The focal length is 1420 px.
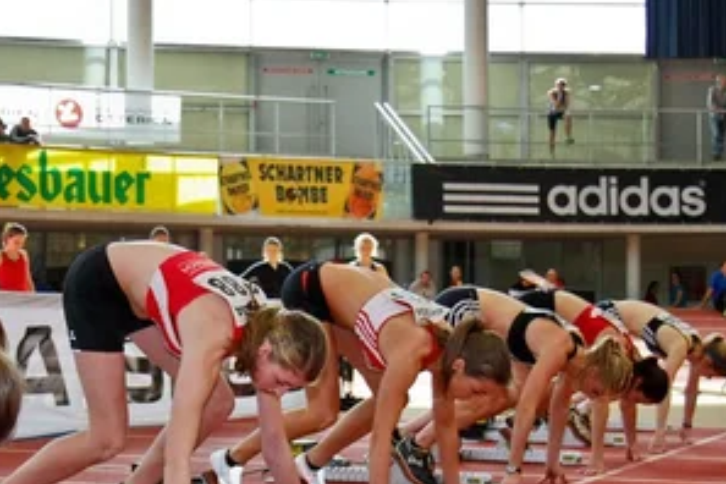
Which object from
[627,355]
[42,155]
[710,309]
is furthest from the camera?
[710,309]

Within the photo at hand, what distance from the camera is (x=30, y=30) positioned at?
32.5 meters

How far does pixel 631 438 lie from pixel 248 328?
643 cm

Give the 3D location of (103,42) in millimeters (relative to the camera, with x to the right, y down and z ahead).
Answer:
(-6045, -4657, 33135)

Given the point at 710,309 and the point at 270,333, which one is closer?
the point at 270,333

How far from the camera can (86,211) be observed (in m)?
22.6

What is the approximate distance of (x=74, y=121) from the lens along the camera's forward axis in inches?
961

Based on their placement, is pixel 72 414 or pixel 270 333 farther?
pixel 72 414

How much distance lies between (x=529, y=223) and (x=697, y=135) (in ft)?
22.7

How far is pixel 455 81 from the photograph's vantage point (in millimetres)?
35227

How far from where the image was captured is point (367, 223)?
2606 cm

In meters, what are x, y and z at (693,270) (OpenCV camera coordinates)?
(7.27, 0.65, 32.41)

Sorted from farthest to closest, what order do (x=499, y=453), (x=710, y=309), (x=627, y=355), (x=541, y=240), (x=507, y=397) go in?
(x=541, y=240) > (x=710, y=309) > (x=499, y=453) > (x=627, y=355) > (x=507, y=397)

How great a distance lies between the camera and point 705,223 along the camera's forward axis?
27.7 metres

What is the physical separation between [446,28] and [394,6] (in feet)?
4.47

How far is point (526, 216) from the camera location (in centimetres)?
2691

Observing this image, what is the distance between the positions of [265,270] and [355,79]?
21.7 meters

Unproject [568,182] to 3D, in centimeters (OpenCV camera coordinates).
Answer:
(383, -111, 2740)

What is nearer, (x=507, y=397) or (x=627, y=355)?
(x=507, y=397)

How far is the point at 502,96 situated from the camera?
35635 mm

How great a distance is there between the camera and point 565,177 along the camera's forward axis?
27366 mm

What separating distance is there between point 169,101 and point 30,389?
14.1 meters

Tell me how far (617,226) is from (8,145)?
38.4 feet
